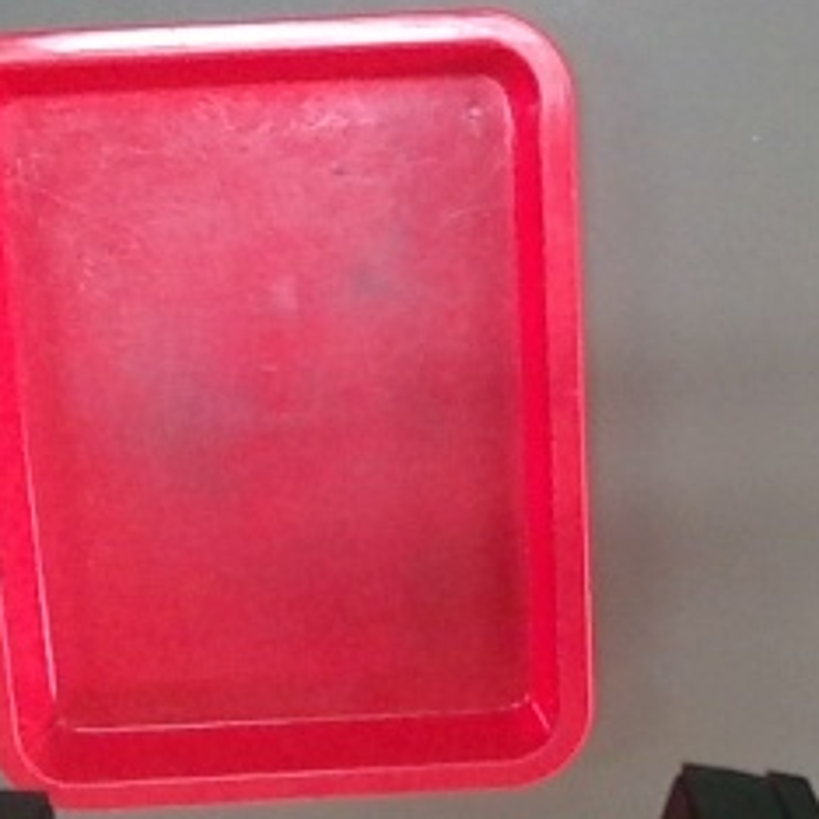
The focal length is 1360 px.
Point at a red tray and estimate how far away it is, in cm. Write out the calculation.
Position in the image: (253, 267)
Endpoints: (240, 27), (279, 796)
Size in pixels = √((279 - 240)² + (796 - 27)²) = 770 px
True size ≈ 33.1 cm
Distance = focal length · true size / size in pixels = 1360 · 33.1 / 770 = 58.5 cm
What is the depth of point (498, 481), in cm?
60.1
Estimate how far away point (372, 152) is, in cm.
57.3
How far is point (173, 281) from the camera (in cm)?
58.1
